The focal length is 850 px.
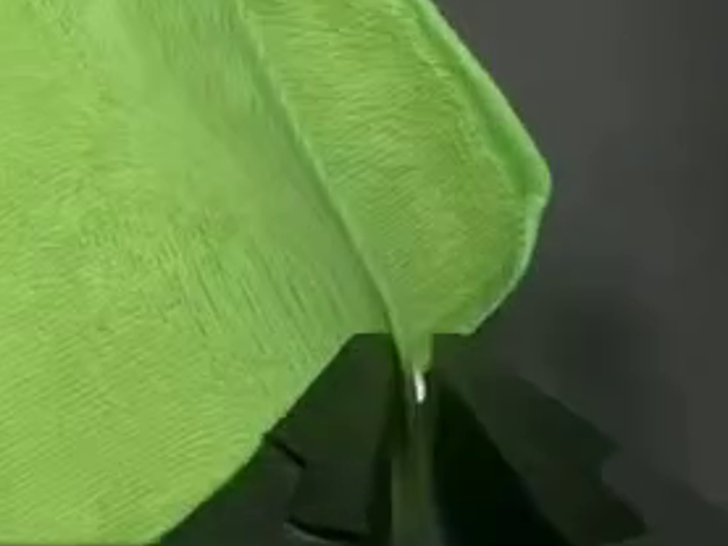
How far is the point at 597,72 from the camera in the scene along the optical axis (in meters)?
0.160

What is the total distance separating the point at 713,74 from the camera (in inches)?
6.25

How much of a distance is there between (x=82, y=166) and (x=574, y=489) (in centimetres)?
10.6

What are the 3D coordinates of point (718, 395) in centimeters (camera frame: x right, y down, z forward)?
(6.5, 2.2, 15.9)

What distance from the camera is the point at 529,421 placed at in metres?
0.081

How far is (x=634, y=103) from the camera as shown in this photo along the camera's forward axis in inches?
6.27

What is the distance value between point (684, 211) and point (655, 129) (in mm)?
16

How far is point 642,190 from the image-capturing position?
158 mm

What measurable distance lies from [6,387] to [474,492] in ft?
0.301

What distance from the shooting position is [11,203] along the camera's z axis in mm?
144

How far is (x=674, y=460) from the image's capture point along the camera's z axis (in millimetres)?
159

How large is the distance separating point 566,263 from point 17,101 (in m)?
0.102

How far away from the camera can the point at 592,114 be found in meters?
0.159

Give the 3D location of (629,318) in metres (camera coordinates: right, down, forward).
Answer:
(0.048, 0.008, 0.158)

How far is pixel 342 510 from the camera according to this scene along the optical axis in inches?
2.52

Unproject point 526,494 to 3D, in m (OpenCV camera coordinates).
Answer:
(0.013, 0.018, 0.070)
